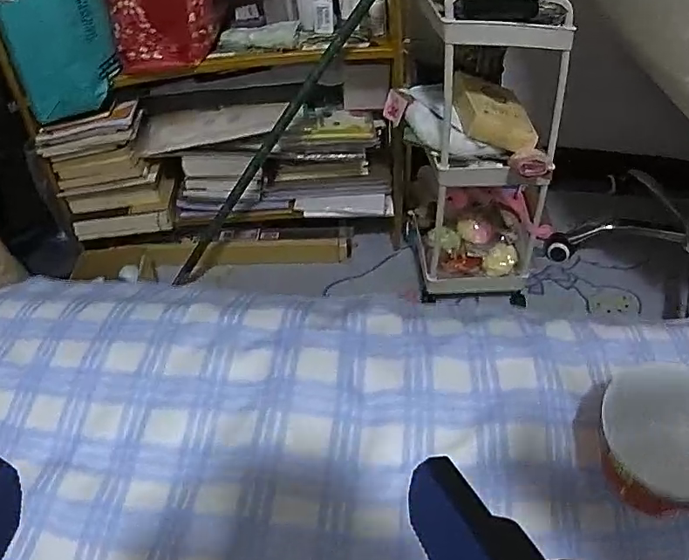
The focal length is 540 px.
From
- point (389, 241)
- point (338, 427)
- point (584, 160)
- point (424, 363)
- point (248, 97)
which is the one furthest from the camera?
point (584, 160)

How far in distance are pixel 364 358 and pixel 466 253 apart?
0.642 metres

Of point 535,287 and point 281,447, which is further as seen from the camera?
point 535,287

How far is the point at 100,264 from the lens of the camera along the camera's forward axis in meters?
0.982

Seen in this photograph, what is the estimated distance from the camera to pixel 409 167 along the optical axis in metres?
1.112

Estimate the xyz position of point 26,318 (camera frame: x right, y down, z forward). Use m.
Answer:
(-0.287, 0.033, 0.429)

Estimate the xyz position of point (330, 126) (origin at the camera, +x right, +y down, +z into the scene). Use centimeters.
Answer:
(-1.7, -28.0, 96.6)

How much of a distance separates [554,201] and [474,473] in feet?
3.455

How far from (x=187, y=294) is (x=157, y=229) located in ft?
1.945

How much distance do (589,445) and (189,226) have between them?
88.1 centimetres

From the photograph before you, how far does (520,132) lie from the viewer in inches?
30.53

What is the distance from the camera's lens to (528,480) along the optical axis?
31.8cm

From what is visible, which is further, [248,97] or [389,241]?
[389,241]

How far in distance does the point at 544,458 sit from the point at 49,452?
34.6 centimetres

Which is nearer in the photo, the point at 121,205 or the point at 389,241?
the point at 121,205

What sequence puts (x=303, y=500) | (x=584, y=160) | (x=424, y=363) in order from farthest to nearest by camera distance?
(x=584, y=160) → (x=424, y=363) → (x=303, y=500)

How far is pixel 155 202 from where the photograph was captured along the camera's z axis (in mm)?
986

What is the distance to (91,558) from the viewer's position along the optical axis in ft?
0.892

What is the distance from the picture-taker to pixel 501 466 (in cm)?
32.6

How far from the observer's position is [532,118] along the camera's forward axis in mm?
1240

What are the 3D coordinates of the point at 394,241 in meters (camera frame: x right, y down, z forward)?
(0.105, -0.080, 1.111)

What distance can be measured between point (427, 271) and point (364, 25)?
17.54 inches

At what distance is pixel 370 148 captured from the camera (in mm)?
1060
